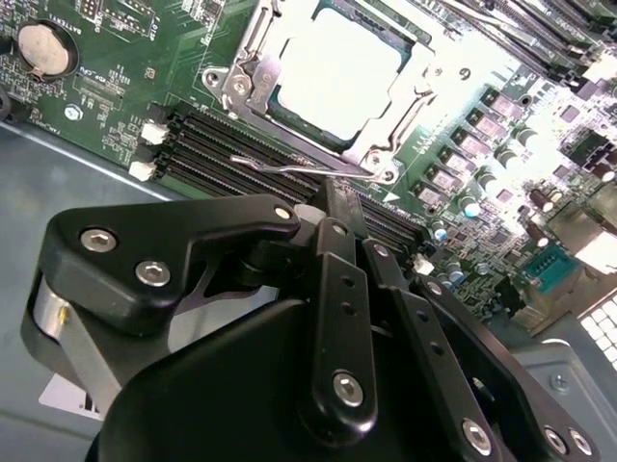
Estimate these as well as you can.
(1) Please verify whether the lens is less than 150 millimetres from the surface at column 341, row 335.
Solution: Yes
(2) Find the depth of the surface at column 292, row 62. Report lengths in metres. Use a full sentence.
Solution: The estimated depth of the surface at column 292, row 62 from the camera is 0.158 metres.
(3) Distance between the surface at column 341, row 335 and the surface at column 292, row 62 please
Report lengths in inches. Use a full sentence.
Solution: As the crow flies, the surface at column 341, row 335 to the surface at column 292, row 62 is 4.9 inches.
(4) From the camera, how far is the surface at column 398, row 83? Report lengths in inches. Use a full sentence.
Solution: The depth of the surface at column 398, row 83 is 6.4 inches.
